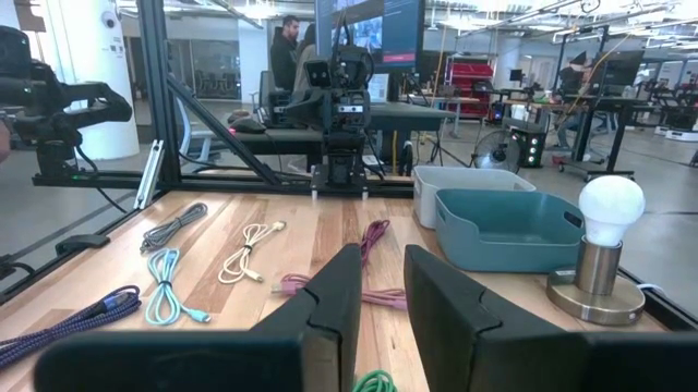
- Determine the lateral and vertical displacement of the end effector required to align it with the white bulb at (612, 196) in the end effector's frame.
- right: 0.265 metres; down: 0.074 metres
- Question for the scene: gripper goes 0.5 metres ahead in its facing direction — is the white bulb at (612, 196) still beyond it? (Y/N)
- N
